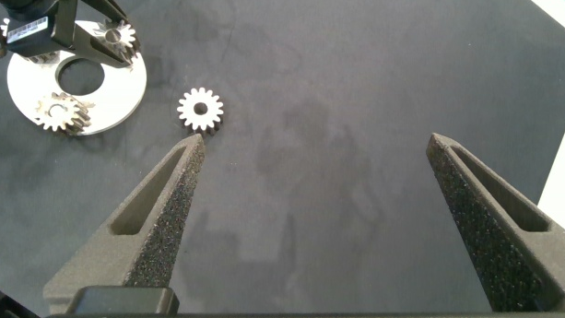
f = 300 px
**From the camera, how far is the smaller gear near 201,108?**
Depth: 0.352 metres.

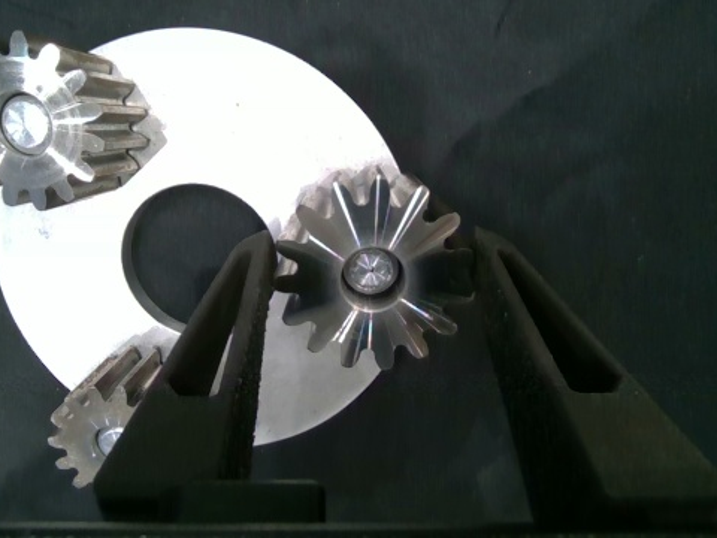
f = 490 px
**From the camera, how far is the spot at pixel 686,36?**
Depth: 0.138 metres.

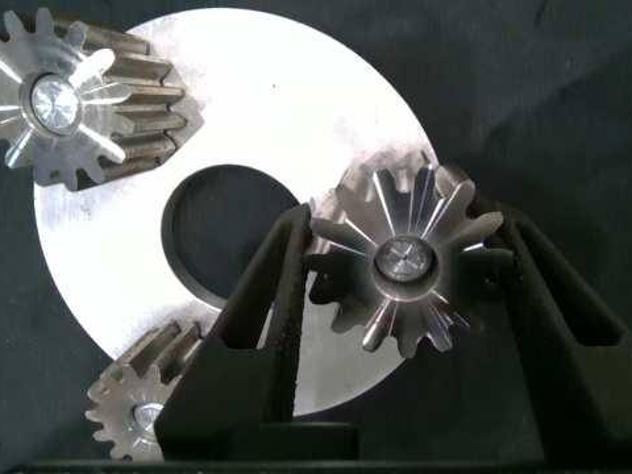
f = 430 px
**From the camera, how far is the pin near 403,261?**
Depth: 0.097 metres.

